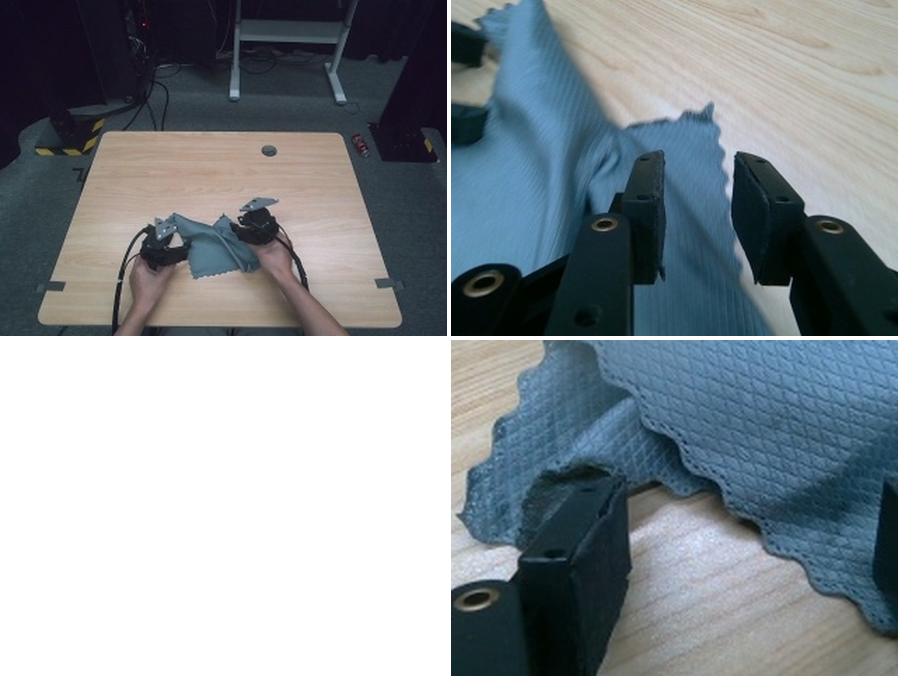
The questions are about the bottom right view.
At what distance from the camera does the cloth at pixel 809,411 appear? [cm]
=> It's roughly 10.5 centimeters from the lens.
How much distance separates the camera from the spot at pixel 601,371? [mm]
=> Somewhere near 110 millimeters.
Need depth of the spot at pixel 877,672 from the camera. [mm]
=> Around 96 millimeters.
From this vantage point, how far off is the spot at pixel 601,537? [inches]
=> 3.0 inches or so.
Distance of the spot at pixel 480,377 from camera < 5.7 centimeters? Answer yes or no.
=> No
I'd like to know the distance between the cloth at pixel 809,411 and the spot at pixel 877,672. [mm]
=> 59 millimeters
